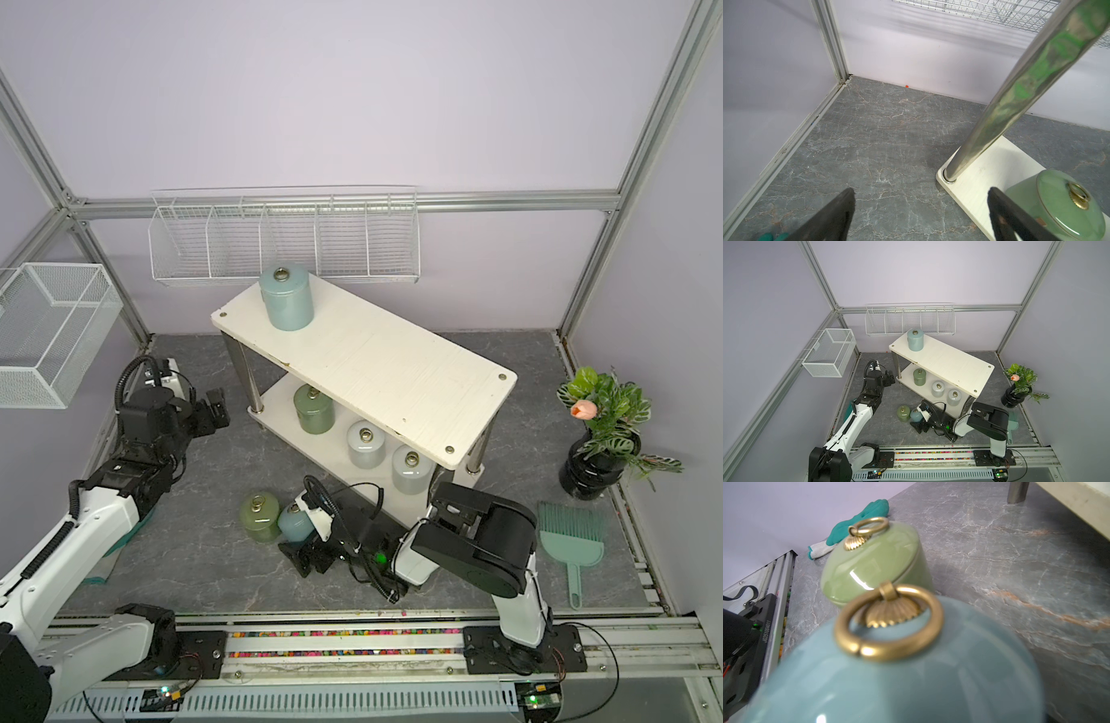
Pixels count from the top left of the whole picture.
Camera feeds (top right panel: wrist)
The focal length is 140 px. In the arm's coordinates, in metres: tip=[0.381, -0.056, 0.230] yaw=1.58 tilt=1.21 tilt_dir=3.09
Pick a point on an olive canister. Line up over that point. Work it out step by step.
Olive canister: pixel (1058, 206)
Spot straight below the gripper: (900, 228)
Offset right in the image ~ 0.186 m
Offset up in the image ~ 0.009 m
Image right, in the arm's axes = (cos(yaw), sin(yaw)) = (cos(1.58), sin(1.58)) = (-0.009, 1.000)
Image up, in the arm's axes = (-sin(yaw), cos(yaw)) = (-1.000, -0.009)
Move = offset right * image right + offset up * image up = 0.186 * (-0.009, 1.000) + 0.009 * (-1.000, -0.009) = (-0.011, 0.186) m
New position = tip + move = (0.381, -0.056) + (-0.011, 0.186) = (0.370, 0.130) m
Distance to move = sqrt((-0.011)**2 + 0.186**2) = 0.186 m
Lined up to begin with (within 0.02 m)? 0.186 >= 0.02, so no
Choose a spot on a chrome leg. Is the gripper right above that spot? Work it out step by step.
Chrome leg: pixel (1016, 93)
Spot straight below the gripper: (900, 228)
Offset right in the image ~ 0.074 m
Offset up in the image ~ 0.062 m
Image right, in the arm's axes = (cos(yaw), sin(yaw)) = (cos(1.58), sin(1.58)) = (-0.009, 1.000)
Image up, in the arm's axes = (-sin(yaw), cos(yaw)) = (-1.000, -0.009)
Move = offset right * image right + offset up * image up = 0.074 * (-0.009, 1.000) + 0.062 * (-1.000, -0.009) = (-0.063, 0.073) m
New position = tip + move = (0.381, -0.056) + (-0.063, 0.073) = (0.318, 0.017) m
Distance to move = sqrt((-0.063)**2 + 0.073**2) = 0.096 m
Lined up (within 0.02 m)? 0.096 >= 0.02, so no
